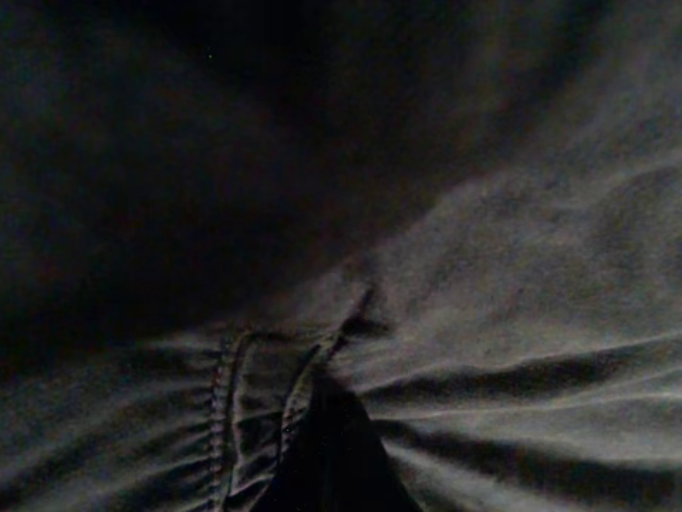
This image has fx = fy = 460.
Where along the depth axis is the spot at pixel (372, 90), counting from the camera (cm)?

Roughly 7.8 centimetres

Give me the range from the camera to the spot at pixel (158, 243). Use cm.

Roughly 7.5 centimetres

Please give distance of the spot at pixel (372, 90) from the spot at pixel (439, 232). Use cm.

Roughly 3.3 centimetres

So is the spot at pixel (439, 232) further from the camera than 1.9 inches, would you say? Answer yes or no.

Yes

